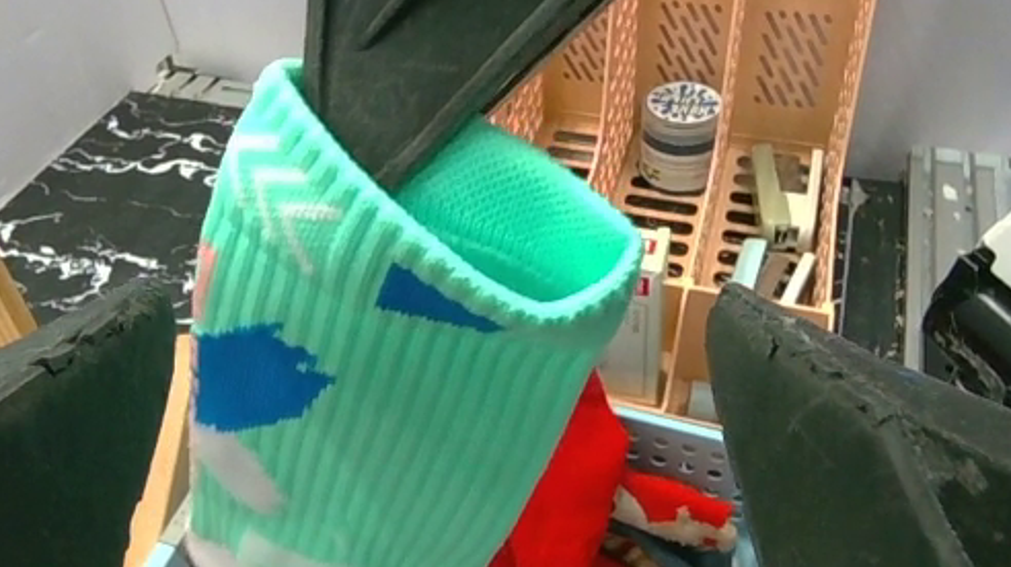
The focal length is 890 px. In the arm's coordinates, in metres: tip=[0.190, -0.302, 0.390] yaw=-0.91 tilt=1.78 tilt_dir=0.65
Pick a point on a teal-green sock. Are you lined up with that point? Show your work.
Teal-green sock: at (412, 313)
Where the gripper would land, going straight down: (438, 299)
Error right in the picture ≈ -0.004 m
Error up in the picture ≈ -0.002 m
Picture right, in the arm's axes = (cos(yaw), sin(yaw)) = (cos(-0.91), sin(-0.91)) = (0.614, -0.790)
Picture up, in the arm's axes = (-sin(yaw), cos(yaw)) = (0.790, 0.614)
Move = error right × picture right + error up × picture up = -0.004 × (0.614, -0.790) + (-0.002) × (0.790, 0.614) = (-0.004, 0.002) m
New position = tip + move = (0.190, -0.302) + (-0.004, 0.002) = (0.186, -0.300) m
Distance to move = √((-0.004)² + 0.002²) = 0.004 m
Lined up (within 0.02 m)? 0.004 < 0.02, so yes
